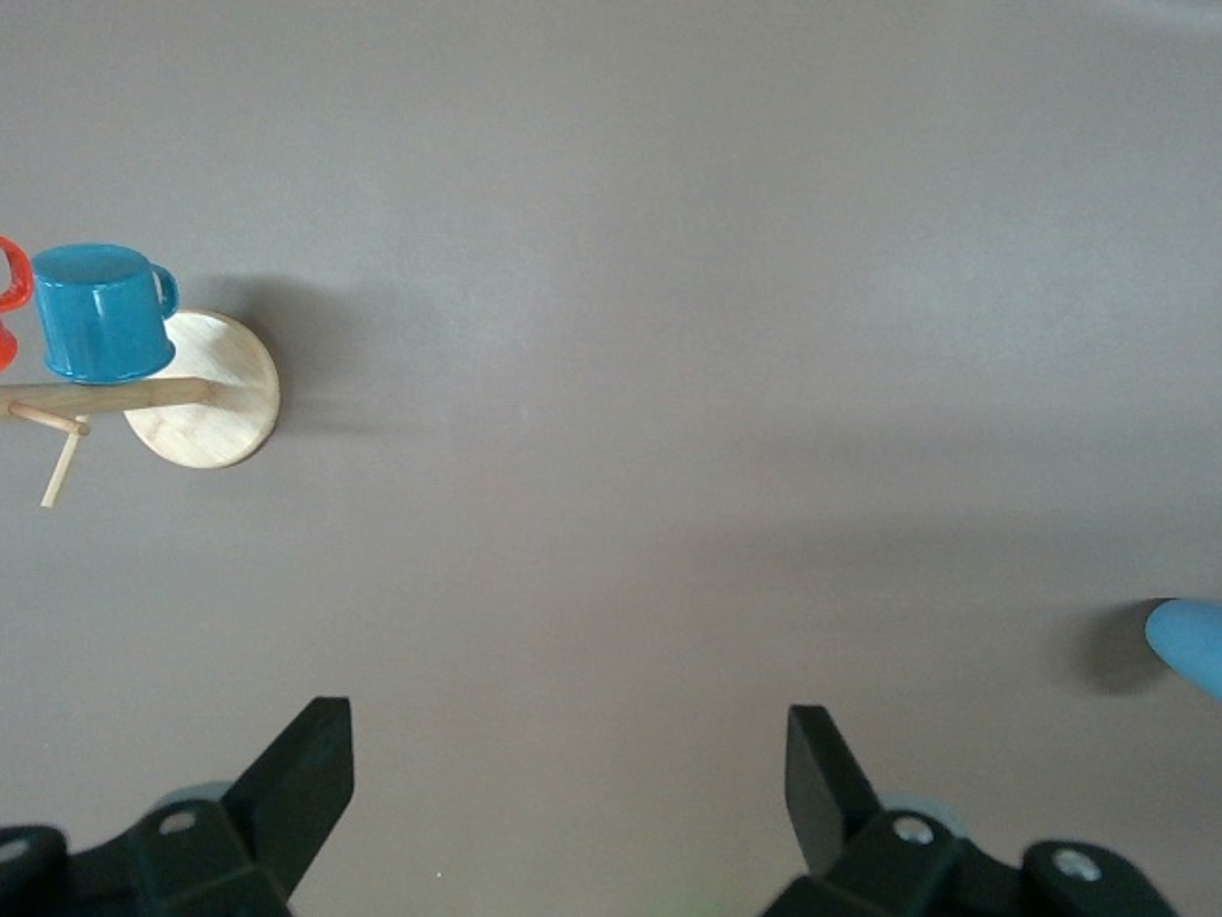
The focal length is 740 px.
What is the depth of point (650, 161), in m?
0.586
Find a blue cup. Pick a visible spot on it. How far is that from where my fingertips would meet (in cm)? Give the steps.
Where the fingertips would meet: pixel (570, 746), depth ≈ 16.4 cm
Blue cup: pixel (107, 300), depth ≈ 46.0 cm
Forward = object depth − fingertip depth = 46.0 − 16.4 = 29.6 cm
Right of the fingertips ≈ -30.9 cm
Down from the fingertips ≈ -16.6 cm
Distance = √(forward² + right² + down²) = √(29.6² + (-30.9)² + (-16.6)²) = 45.9 cm
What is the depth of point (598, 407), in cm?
61.3
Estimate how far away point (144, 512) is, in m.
0.629
